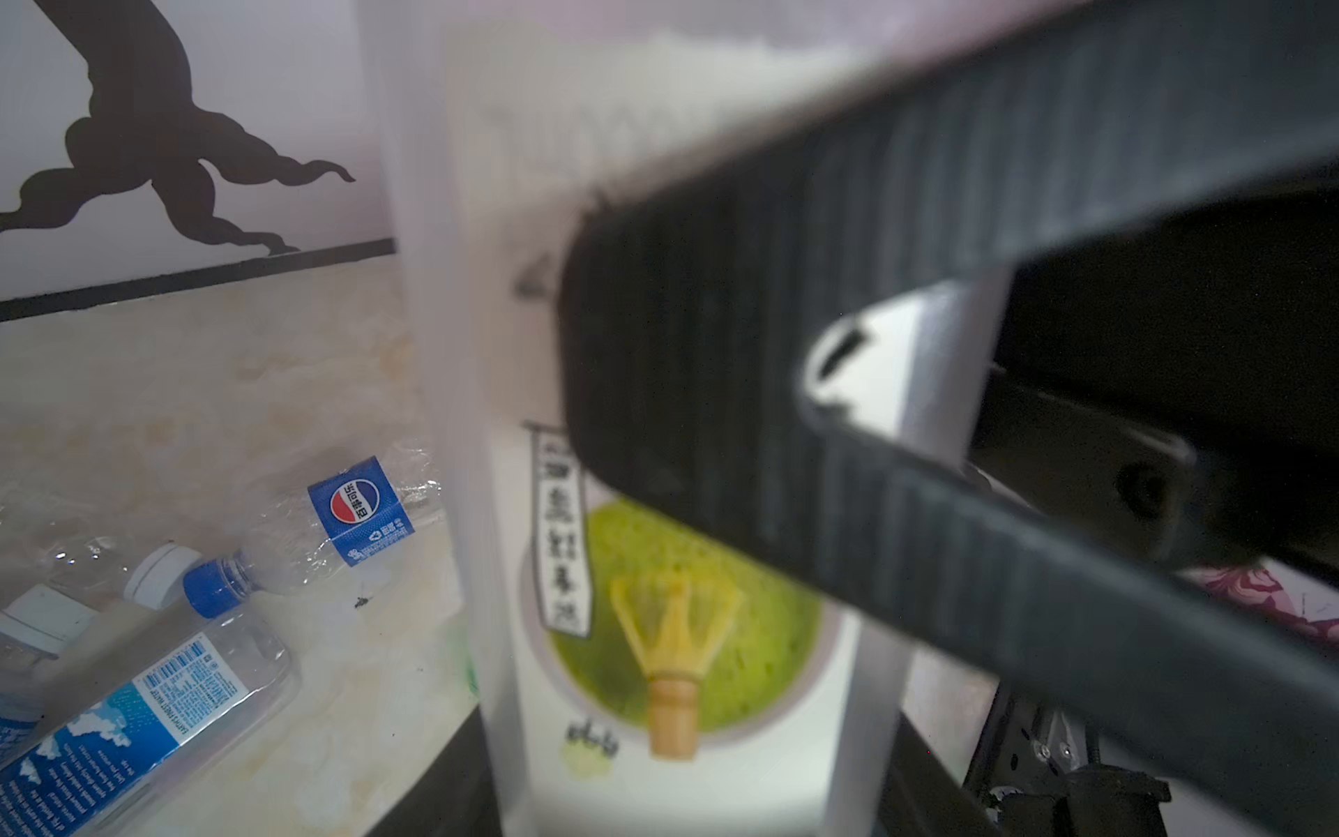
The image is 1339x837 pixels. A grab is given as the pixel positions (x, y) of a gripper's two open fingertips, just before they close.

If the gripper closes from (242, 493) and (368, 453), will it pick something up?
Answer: No

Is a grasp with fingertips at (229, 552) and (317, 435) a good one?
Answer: No

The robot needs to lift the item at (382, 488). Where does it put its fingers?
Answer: [[288, 557], [410, 493]]

